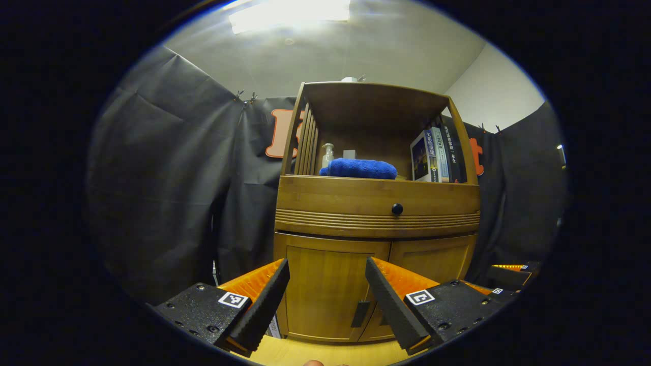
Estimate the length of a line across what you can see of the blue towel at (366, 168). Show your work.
Actual size ~ 16.3 cm
Edge pixels: (329, 166), (396, 170)
Size in the image = sqrt((396 - 329)**2 + (170 - 166)**2) = 67 px
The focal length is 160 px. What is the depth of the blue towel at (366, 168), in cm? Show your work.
Depth = focal length * actual size / size in the image = 160 * 16.3 / 67 = 38.9 cm
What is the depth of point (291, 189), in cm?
36.4
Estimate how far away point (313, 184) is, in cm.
35.8
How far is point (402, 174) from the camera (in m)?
0.675
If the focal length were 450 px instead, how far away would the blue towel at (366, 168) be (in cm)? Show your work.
Depth = focal length * actual size / size in the image = 450 * 16.3 / 67 = 109.5 cm
